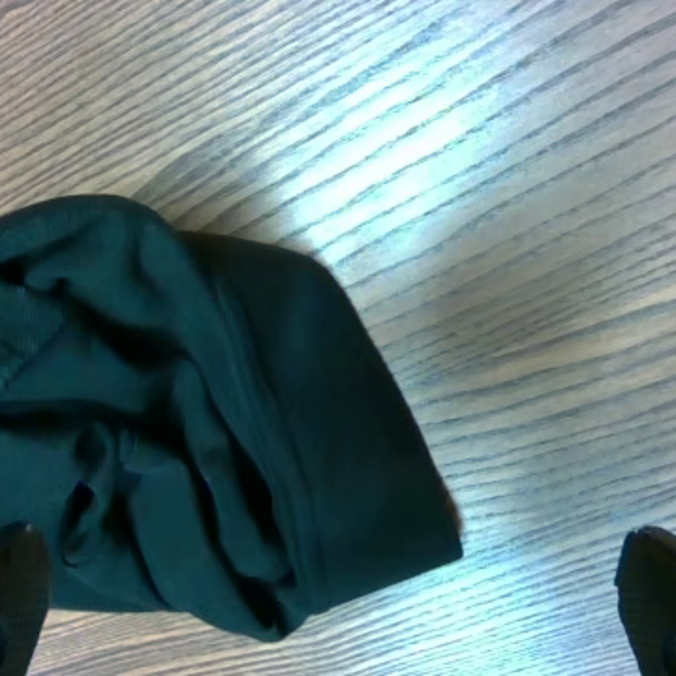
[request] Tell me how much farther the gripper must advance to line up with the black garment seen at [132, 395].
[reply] about 0.140 meters
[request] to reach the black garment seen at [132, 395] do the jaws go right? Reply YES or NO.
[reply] NO
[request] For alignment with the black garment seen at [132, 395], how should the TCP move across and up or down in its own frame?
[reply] left 0.081 meters and down 0.052 meters
